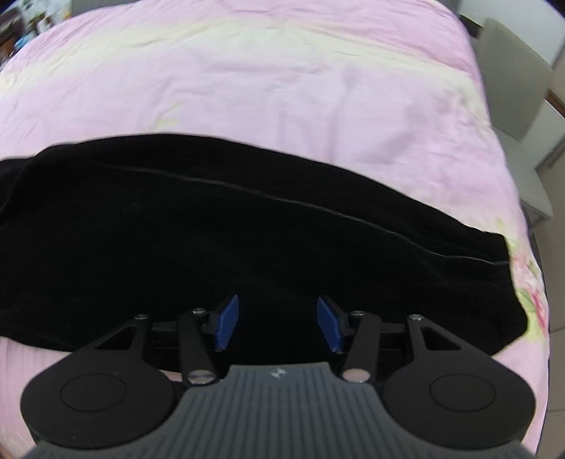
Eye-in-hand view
1. Where in the image do you see the bedspread, and how far from the camera (in cm)? Don't guess: give null if it isn't shown.
[283, 88], 34.9 centimeters
2. What's the camera's distance to pixel [411, 72]?
39.3 centimeters.
3. I'm trying to figure out if pixel [160, 171] or pixel [214, 272] is closer to the camera. Which?
Pixel [214, 272].
4. At which pixel can you see the pants, and how far away, in cm? Don't guess: give null if it isn't shown.
[212, 230], 23.3 centimeters
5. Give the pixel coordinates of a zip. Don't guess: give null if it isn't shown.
null
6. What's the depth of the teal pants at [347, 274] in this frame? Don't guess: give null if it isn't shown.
null
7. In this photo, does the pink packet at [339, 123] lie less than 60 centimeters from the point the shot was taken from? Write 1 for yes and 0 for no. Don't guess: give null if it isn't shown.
null
